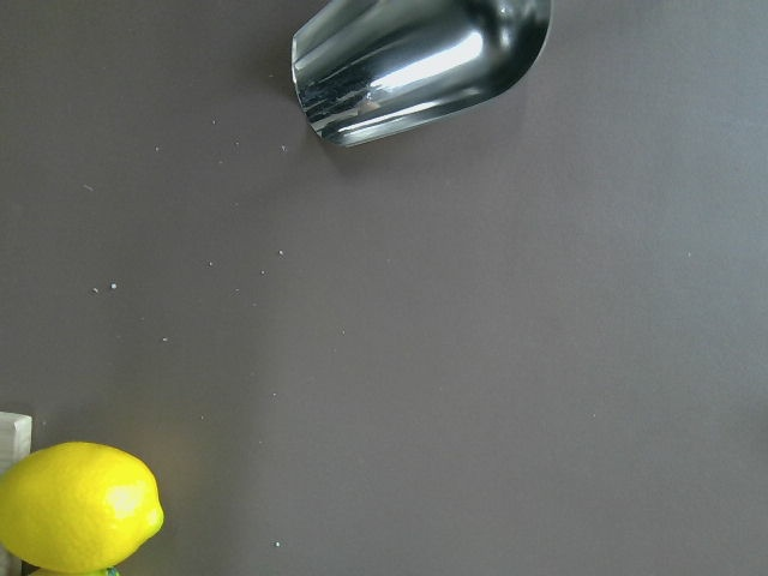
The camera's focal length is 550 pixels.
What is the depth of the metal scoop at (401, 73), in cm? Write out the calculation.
Actual size ~ 13.1 cm
Edges: (293, 73), (525, 73)
Apparent size = 525 - 293 = 232 px
Depth = focal length * actual size / apparent size = 550 * 13.1 / 232 = 31.1 cm
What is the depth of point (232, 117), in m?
0.334
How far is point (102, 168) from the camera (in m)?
0.334
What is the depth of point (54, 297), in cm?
33.6
